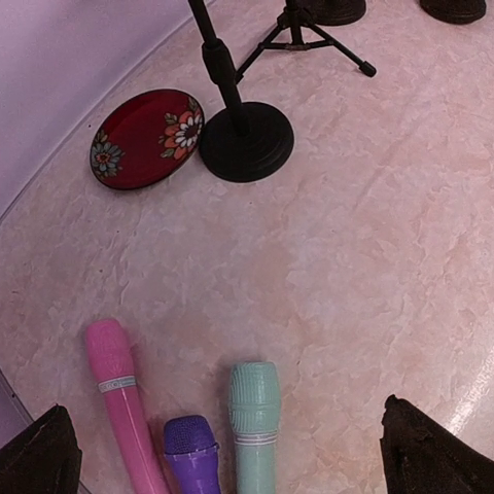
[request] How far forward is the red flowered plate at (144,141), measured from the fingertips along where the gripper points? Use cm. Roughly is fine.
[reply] 40
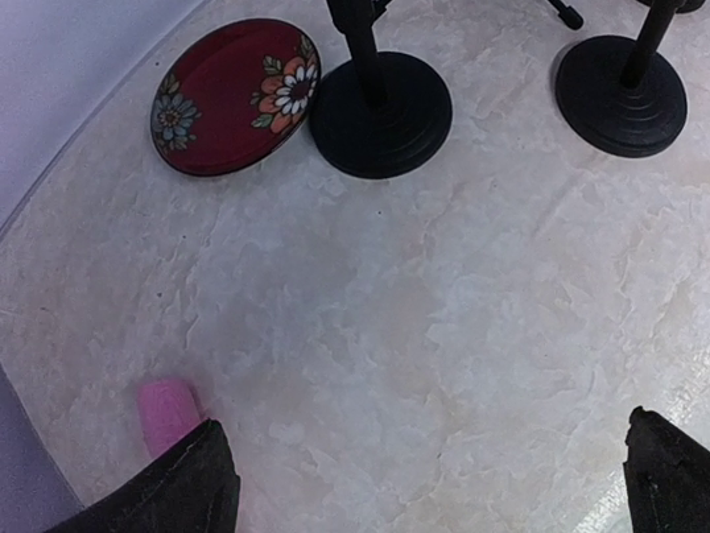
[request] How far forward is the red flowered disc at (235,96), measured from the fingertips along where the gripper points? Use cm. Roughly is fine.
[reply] 31
